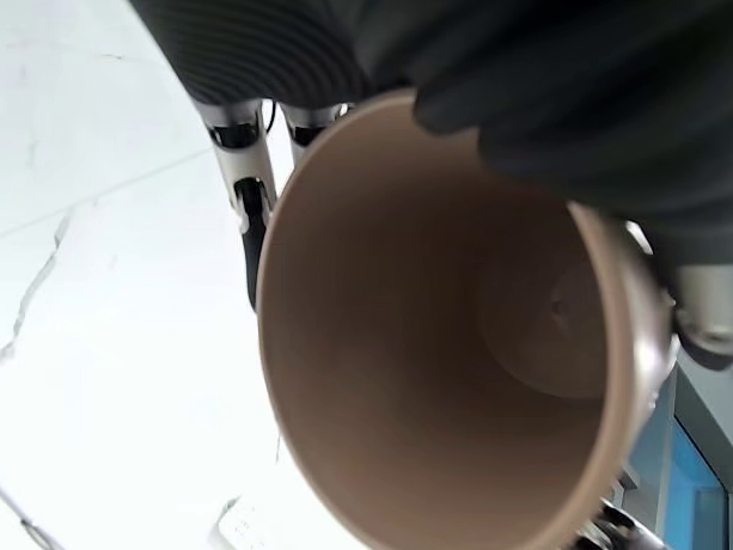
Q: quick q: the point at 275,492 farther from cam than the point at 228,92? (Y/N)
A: Y.
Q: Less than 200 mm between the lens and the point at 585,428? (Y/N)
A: Y.
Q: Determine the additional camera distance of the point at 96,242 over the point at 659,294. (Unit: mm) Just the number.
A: 573
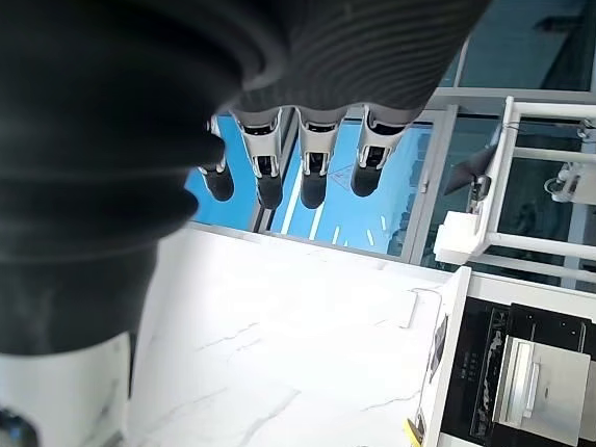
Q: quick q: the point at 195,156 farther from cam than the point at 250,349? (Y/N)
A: N.
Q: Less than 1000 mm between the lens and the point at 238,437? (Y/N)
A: N.
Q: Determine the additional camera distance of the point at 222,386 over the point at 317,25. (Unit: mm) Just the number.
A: 1622
